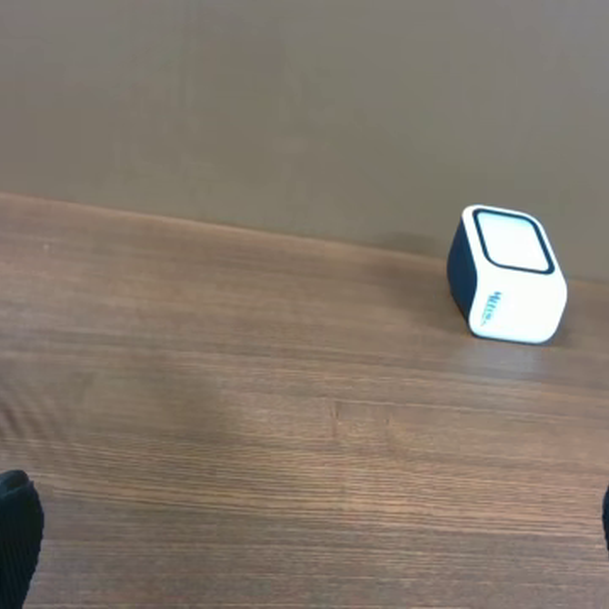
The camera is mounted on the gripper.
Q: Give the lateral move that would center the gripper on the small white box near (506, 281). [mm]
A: Estimate: 159 millimetres right.
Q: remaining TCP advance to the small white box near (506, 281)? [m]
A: Approx. 0.375 metres.
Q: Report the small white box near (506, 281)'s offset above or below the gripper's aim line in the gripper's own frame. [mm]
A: The gripper should go 122 millimetres down.
